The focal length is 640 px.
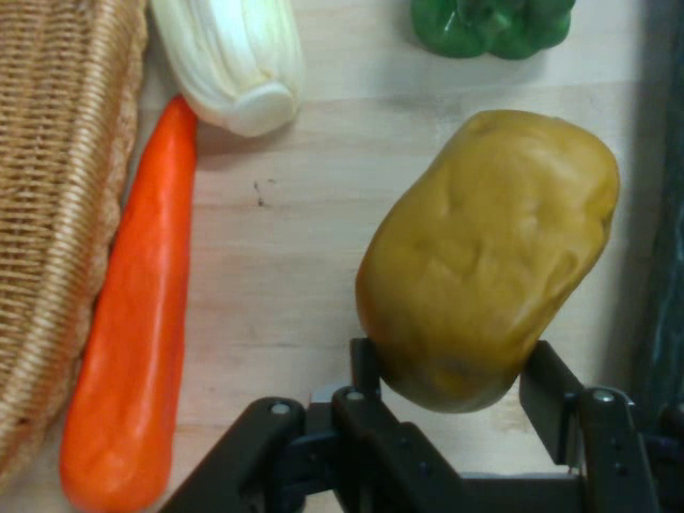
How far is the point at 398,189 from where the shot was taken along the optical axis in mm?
277

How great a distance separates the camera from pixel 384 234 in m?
0.16

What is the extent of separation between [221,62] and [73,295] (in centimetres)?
11.2

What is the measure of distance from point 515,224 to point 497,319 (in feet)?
0.07

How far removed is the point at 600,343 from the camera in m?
0.25

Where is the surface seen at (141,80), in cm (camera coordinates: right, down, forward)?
(-9.5, -8.3, 30.9)

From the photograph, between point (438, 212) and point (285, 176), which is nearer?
point (438, 212)

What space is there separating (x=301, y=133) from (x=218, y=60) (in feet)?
0.16

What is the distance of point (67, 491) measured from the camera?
233 mm

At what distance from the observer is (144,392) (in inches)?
9.66

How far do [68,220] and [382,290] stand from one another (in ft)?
0.56

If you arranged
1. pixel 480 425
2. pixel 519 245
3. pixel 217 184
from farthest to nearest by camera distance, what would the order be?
pixel 217 184 > pixel 480 425 > pixel 519 245

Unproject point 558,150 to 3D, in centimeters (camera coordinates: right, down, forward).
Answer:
(4.9, -2.4, 14.7)

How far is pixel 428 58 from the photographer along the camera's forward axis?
29.0cm

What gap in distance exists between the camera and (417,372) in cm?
15.8

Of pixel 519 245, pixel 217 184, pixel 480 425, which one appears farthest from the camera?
pixel 217 184

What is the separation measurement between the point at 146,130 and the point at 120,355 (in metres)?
0.11

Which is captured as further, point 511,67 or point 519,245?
point 511,67

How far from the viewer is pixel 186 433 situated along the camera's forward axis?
0.867 ft

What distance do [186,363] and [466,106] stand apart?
0.535ft

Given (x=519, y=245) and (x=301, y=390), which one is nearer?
(x=519, y=245)

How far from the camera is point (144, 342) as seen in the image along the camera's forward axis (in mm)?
253

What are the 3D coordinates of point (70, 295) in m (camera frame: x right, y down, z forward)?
(-0.110, 0.016, 0.264)
